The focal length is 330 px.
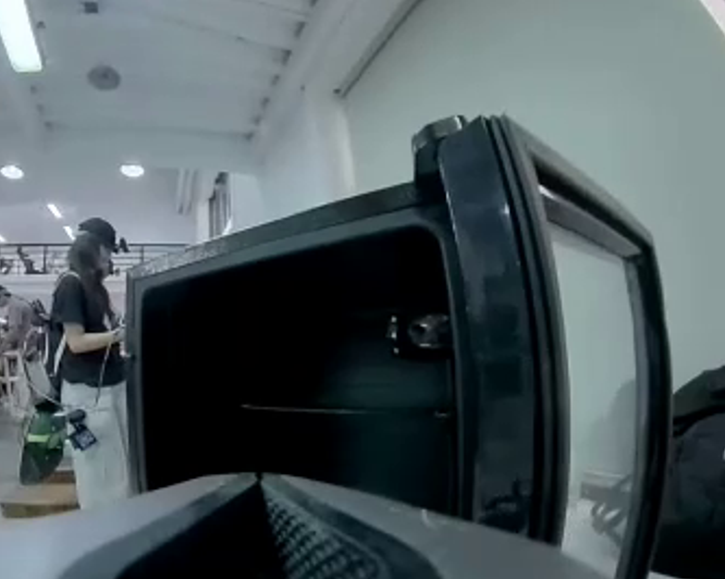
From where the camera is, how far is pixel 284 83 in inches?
84.63

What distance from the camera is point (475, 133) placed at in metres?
0.176

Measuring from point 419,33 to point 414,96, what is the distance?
0.334m

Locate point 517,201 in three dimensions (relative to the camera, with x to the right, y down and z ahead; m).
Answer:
(0.077, -0.043, 0.164)

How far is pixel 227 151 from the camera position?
2755mm

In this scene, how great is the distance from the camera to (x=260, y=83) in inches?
86.75

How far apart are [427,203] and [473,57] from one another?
4.569ft

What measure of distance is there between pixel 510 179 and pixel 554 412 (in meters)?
0.112

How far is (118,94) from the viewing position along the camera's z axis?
1.822 meters

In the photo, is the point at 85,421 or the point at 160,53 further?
the point at 160,53

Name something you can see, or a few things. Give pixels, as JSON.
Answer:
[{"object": "open fridge", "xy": [321, 355]}, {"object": "black backpack", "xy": [713, 464]}]

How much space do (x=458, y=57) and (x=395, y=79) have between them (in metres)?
0.427

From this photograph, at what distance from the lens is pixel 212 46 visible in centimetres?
174.5

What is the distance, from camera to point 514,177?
0.166 metres

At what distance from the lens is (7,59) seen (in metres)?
1.029

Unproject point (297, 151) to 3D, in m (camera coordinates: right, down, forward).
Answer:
(-0.418, -0.980, 2.213)

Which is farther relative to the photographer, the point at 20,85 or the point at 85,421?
the point at 20,85
